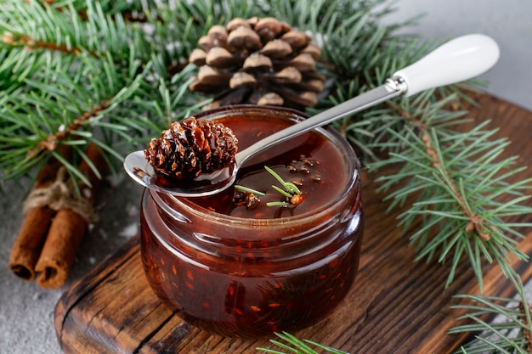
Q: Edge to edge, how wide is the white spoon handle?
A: ~0.6 inches
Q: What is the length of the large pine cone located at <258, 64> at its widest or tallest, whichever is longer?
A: ~2.1 inches
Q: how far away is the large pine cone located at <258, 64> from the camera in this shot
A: ~15.2 inches
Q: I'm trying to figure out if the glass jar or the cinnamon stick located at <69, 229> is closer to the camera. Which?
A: the glass jar
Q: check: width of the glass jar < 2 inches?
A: no
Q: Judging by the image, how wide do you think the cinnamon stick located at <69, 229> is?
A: ~0.5 inches
